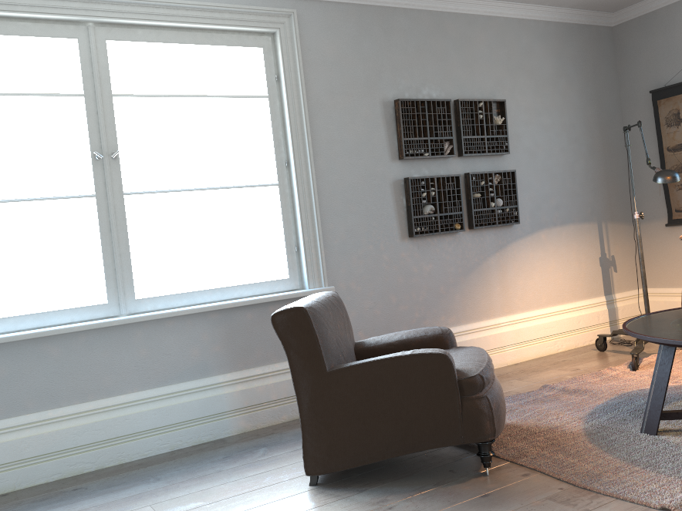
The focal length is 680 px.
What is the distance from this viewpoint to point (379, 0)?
4694 millimetres

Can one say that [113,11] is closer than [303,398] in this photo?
No

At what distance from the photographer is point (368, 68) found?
4.65m

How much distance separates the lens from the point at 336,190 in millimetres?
4480

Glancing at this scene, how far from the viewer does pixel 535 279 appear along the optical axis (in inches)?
211

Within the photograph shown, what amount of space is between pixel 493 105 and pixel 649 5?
172 centimetres

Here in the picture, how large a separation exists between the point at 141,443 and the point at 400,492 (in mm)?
1602

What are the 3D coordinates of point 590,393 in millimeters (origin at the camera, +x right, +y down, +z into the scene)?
(1412, 781, 3932)

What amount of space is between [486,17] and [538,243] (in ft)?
5.87

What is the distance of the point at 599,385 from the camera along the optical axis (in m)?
4.06

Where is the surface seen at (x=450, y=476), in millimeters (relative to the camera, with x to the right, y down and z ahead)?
(466, 941, 2939)

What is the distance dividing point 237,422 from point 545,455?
70.4 inches

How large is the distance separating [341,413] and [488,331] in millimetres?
2402

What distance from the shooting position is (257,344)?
414 cm

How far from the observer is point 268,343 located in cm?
418

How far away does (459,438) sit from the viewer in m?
2.86

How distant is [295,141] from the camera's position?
4.32 m

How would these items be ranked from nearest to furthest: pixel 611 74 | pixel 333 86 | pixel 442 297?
pixel 333 86, pixel 442 297, pixel 611 74

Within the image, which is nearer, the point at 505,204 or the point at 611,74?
the point at 505,204

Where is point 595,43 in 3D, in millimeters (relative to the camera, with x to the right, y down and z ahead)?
(2176, -1813, 5880)

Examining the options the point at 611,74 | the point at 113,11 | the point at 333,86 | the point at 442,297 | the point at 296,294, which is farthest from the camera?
the point at 611,74

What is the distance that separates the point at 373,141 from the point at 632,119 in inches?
104

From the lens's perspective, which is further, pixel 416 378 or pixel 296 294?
pixel 296 294
